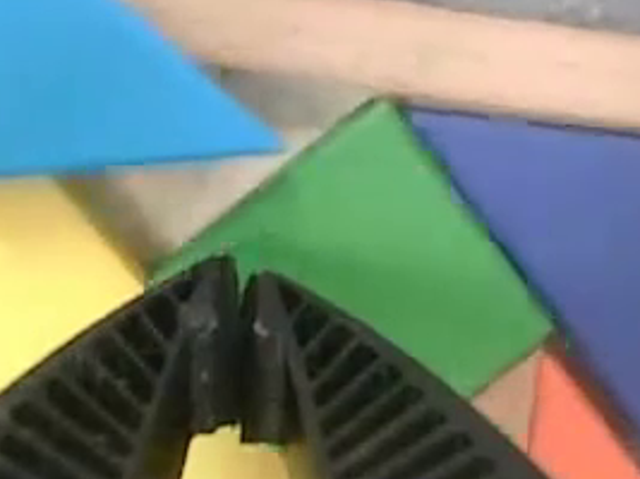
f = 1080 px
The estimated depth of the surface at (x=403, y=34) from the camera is 13.1 cm.
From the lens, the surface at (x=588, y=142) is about 13.2 cm away.
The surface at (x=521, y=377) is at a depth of 13.7 cm.
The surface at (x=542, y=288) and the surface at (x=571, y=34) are 3.2 cm apart.
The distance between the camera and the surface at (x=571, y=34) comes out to 13.3 cm.
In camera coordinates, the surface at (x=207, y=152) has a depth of 11.7 cm.
